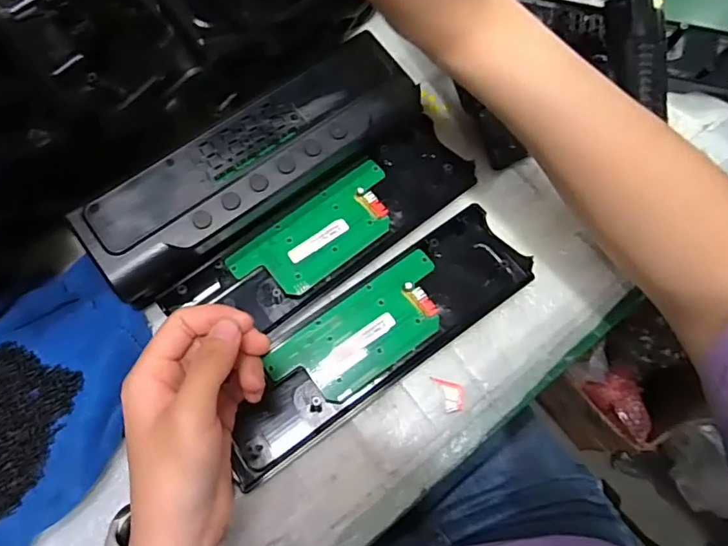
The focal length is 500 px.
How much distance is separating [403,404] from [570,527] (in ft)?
0.86

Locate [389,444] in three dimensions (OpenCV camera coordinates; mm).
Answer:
(15, 113, 334)

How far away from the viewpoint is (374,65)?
0.35 meters

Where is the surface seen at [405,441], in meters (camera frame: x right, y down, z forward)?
(0.026, 0.111, 0.337)

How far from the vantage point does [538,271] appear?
1.272 ft

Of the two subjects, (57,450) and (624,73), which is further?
(624,73)

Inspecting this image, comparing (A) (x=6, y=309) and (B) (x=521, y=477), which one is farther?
(B) (x=521, y=477)

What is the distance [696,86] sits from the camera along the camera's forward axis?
45.1 centimetres

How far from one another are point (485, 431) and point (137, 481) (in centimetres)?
22.3

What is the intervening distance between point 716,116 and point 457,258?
253 mm

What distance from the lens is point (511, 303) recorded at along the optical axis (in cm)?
37.6

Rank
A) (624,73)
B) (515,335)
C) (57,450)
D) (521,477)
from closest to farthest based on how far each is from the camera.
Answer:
1. (57,450)
2. (515,335)
3. (624,73)
4. (521,477)

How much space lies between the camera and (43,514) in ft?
0.94

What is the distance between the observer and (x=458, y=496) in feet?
1.70

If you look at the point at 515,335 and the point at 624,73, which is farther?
the point at 624,73

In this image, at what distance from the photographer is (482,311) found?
37.1cm

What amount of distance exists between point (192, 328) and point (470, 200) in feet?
0.76

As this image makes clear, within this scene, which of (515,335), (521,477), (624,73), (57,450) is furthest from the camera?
(521,477)

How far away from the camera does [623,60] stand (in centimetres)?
41.4

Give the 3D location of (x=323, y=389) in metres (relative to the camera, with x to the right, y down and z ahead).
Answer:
(-0.028, 0.078, 0.333)

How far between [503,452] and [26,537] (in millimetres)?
419

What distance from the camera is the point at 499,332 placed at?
0.37 metres

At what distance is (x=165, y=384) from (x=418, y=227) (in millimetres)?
220
